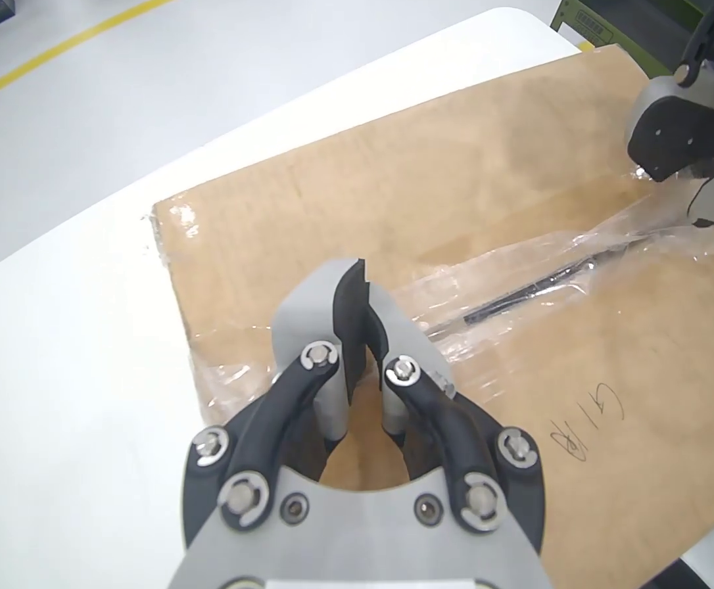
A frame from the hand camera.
Prompt: Which is the more distant of point (328,355) and the thin dark slit located at (526,292)?
Response: The thin dark slit located at (526,292)

Prompt: Distance of the brown rectangular cardboard box located at (414,187) from the lens (centimetres)? A rough figure will do. Write numbers in words.
Response: Seventeen centimetres

Prompt: I'd like to know how much farther point (254,38) is than point (212,357) from where the camera is. [centimetres] A rough figure will do. Write numbers in words.
Response: One hundred twenty-three centimetres

